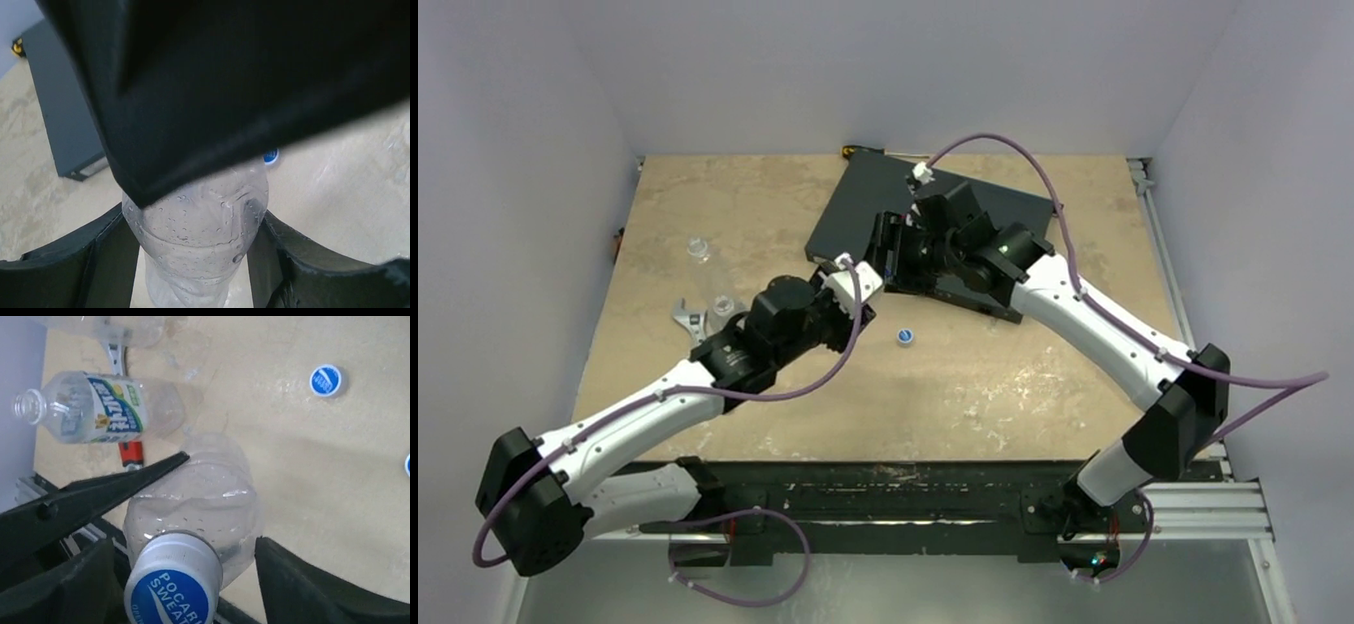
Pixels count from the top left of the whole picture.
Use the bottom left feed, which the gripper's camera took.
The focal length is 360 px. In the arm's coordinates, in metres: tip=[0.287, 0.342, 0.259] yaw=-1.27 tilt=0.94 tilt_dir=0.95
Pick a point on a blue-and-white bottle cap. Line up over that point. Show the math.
Blue-and-white bottle cap: pixel (173, 587)
Going straight down, the gripper lands at: (351, 490)
Error right in the picture ≈ 0.023 m, after correcting for the viewing angle (in raw pixels, the point is left of the landing spot)
Error up in the picture ≈ -0.001 m
Picture right, in the arm's axes = (cos(yaw), sin(yaw)) = (cos(-1.27), sin(-1.27)) = (0.296, -0.955)
Picture up, in the arm's axes = (-sin(yaw), cos(yaw)) = (0.955, 0.296)
Move = error right × picture right + error up × picture up = 0.023 × (0.296, -0.955) + (-0.001) × (0.955, 0.296) = (0.006, -0.022) m
New position = tip + move = (0.287, 0.342) + (0.006, -0.022) = (0.293, 0.320) m
Distance to move = √(0.006² + (-0.022)²) = 0.023 m
Already lined up (within 0.02 m)? 0.023 ≥ 0.02, so no
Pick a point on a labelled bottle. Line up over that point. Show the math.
Labelled bottle: pixel (98, 406)
Going straight down, the gripper lands at: (351, 490)
Error right in the picture ≈ -0.190 m
Error up in the picture ≈ 0.080 m
Picture right, in the arm's axes = (cos(yaw), sin(yaw)) = (cos(-1.27), sin(-1.27)) = (0.296, -0.955)
Picture up, in the arm's axes = (-sin(yaw), cos(yaw)) = (0.955, 0.296)
Move = error right × picture right + error up × picture up = -0.190 × (0.296, -0.955) + 0.080 × (0.955, 0.296) = (0.020, 0.205) m
New position = tip + move = (0.287, 0.342) + (0.020, 0.205) = (0.307, 0.547) m
Distance to move = √(0.020² + 0.205²) = 0.206 m
Already lined up (within 0.02 m)? 0.206 ≥ 0.02, so no
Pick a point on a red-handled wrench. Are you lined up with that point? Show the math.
Red-handled wrench: pixel (131, 452)
Going straight down, the gripper lands at: (351, 490)
Error right in the picture ≈ -0.278 m
Error up in the picture ≈ 0.035 m
Picture right, in the arm's axes = (cos(yaw), sin(yaw)) = (cos(-1.27), sin(-1.27)) = (0.296, -0.955)
Picture up, in the arm's axes = (-sin(yaw), cos(yaw)) = (0.955, 0.296)
Move = error right × picture right + error up × picture up = -0.278 × (0.296, -0.955) + 0.035 × (0.955, 0.296) = (-0.049, 0.276) m
New position = tip + move = (0.287, 0.342) + (-0.049, 0.276) = (0.238, 0.618) m
Distance to move = √((-0.049)² + 0.276²) = 0.280 m
Lined up (within 0.02 m)? 0.280 ≥ 0.02, so no
